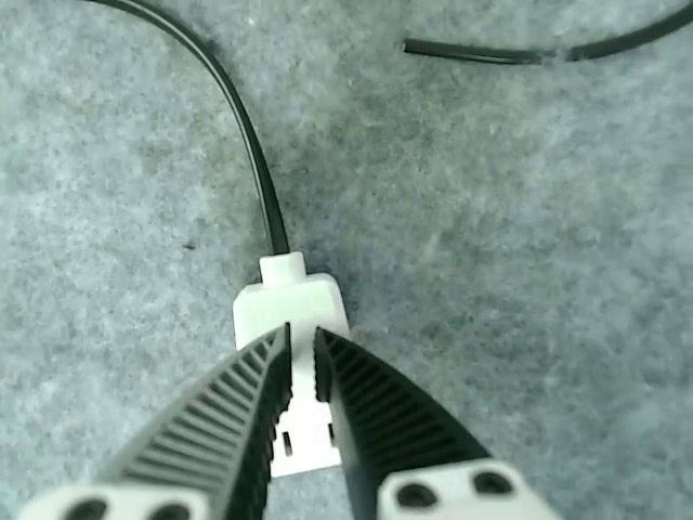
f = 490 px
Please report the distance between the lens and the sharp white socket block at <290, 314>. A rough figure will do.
12 centimeters.

